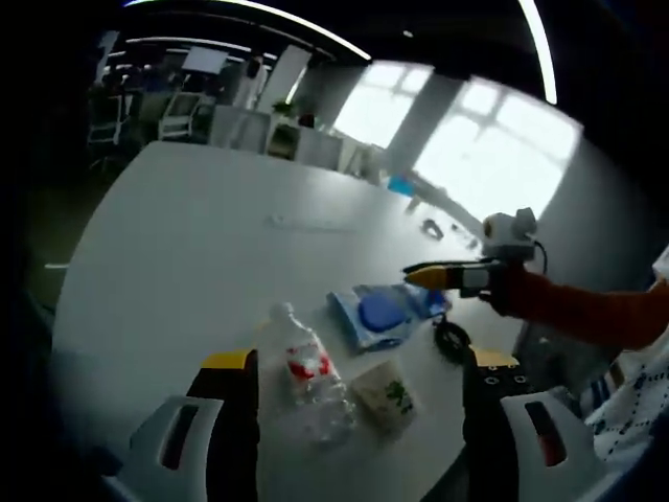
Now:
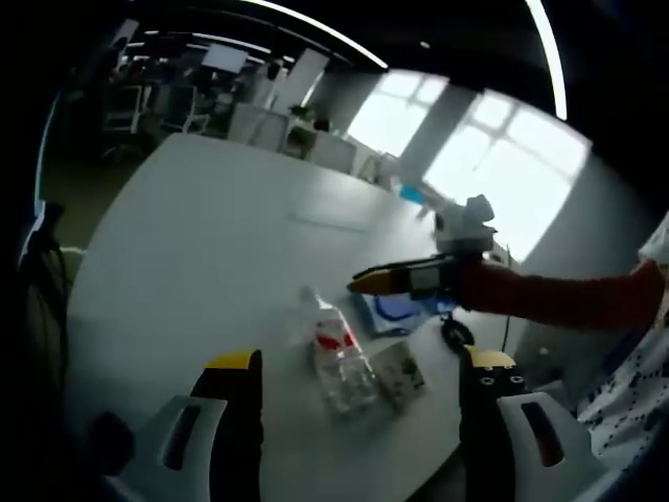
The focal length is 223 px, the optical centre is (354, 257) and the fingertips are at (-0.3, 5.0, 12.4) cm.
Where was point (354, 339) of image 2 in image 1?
[331, 363]
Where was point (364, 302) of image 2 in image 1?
[345, 314]
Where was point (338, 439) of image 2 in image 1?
[319, 468]
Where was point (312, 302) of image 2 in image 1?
[284, 323]
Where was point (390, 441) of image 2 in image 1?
[376, 468]
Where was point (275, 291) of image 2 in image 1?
[254, 307]
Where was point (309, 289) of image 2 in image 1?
[282, 307]
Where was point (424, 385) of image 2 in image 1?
[413, 407]
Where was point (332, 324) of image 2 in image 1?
[305, 350]
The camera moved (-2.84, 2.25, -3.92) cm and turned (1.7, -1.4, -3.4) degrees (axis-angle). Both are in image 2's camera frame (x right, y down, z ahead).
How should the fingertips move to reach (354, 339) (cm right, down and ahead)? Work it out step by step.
In image 1: (331, 363)
Lens distortion: too large to triangulate
Estimated depth ~ 26.2 cm
Right of the camera ~ 0.0 cm
Down from the camera ~ 10.1 cm
Offset = (right, down, depth) - fingertips = (0.0, 10.1, 26.2) - (-0.3, 5.0, 12.4) = (0.3, 5.1, 13.8) cm
Between the fingers? no
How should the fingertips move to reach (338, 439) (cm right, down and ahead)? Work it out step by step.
In image 1: (319, 468)
Lens distortion: too large to triangulate
Estimated depth ~ 18.6 cm
Right of the camera ~ -1.8 cm
Down from the camera ~ 20.4 cm
Offset = (right, down, depth) - fingertips = (-1.8, 20.4, 18.6) - (-0.3, 5.0, 12.4) = (-1.5, 15.4, 6.2) cm
Between the fingers? no
